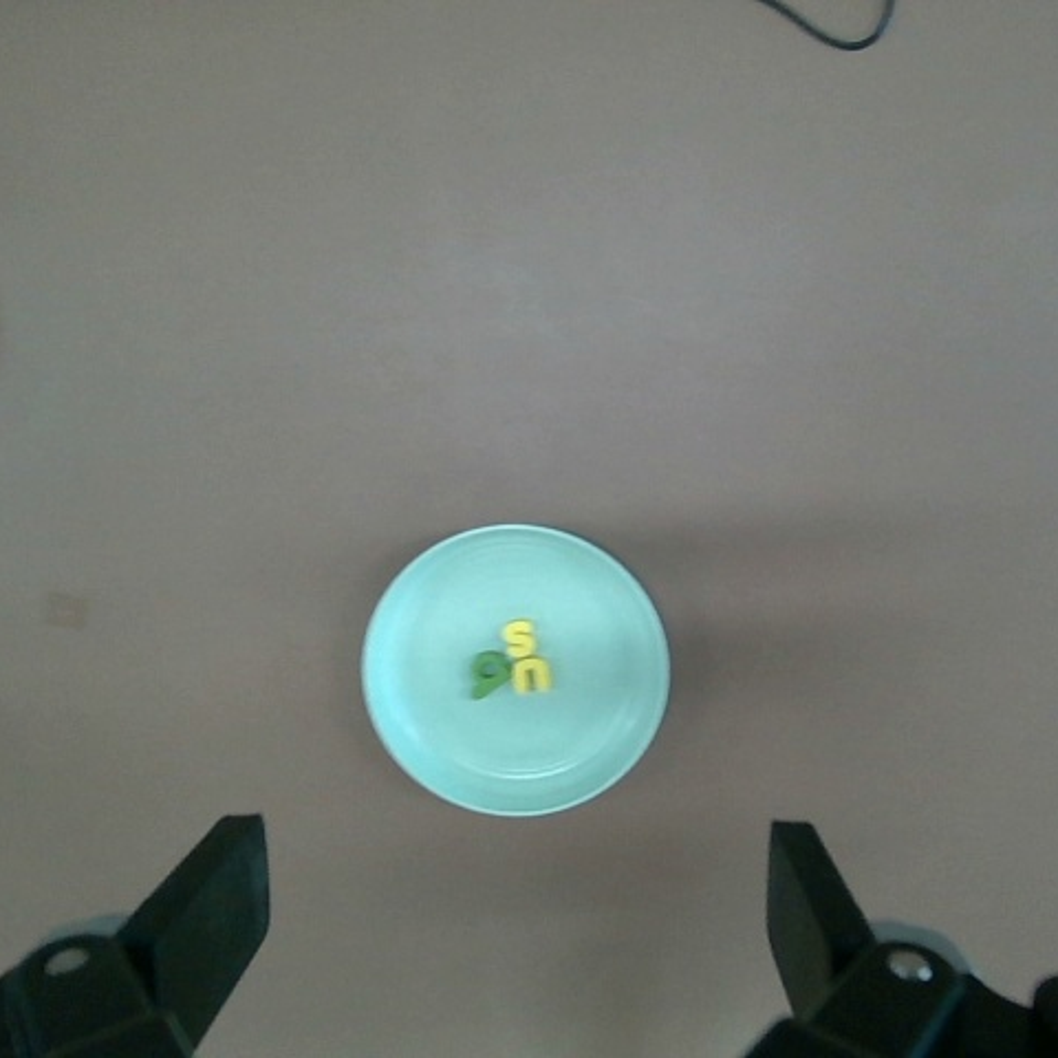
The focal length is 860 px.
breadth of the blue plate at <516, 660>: 7.9 inches
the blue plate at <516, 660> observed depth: 22.7 inches
